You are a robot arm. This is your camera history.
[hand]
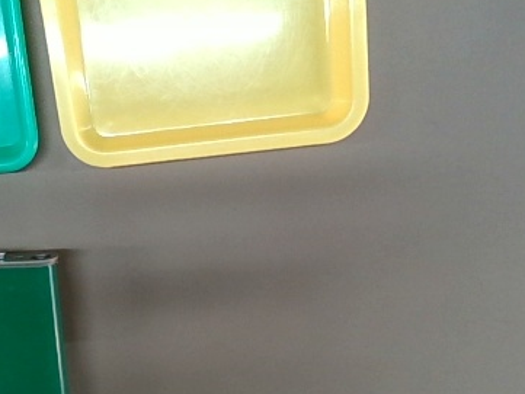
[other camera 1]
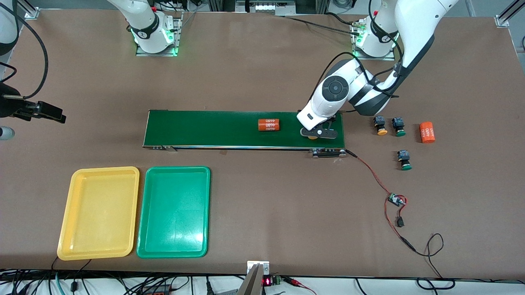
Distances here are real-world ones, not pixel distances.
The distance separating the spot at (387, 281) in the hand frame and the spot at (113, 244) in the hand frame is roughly 0.27 meters.
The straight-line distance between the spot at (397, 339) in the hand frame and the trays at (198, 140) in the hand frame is 0.28 meters.
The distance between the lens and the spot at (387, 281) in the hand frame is 0.56 meters.
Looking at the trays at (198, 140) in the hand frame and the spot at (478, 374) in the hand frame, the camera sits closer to the trays at (198, 140) in the hand frame.
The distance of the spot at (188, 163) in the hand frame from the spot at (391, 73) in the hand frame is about 0.20 meters.
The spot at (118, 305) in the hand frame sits 0.53 meters from the camera.
